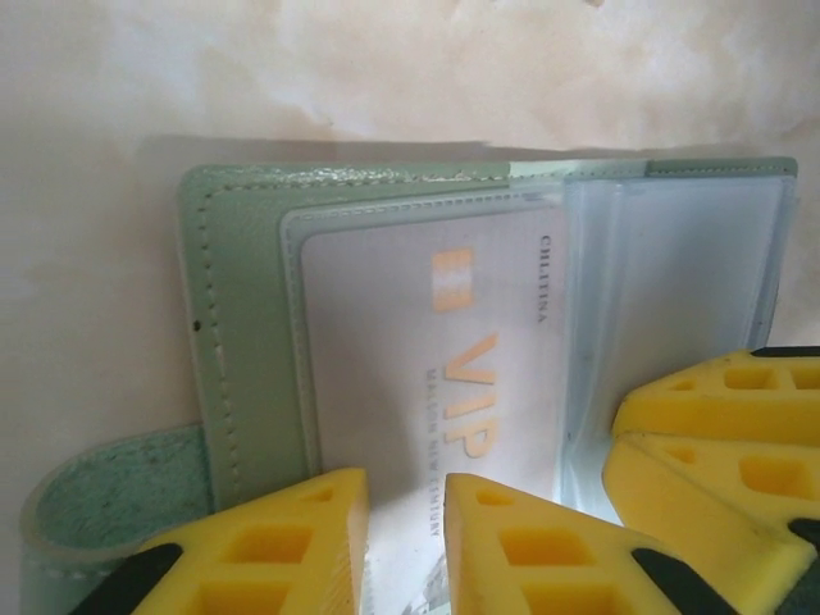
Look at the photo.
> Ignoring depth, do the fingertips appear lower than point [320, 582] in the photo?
No
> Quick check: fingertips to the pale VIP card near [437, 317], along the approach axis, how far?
14 mm
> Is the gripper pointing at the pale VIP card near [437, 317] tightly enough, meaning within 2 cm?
No
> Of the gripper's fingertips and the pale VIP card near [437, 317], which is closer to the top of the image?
The pale VIP card near [437, 317]
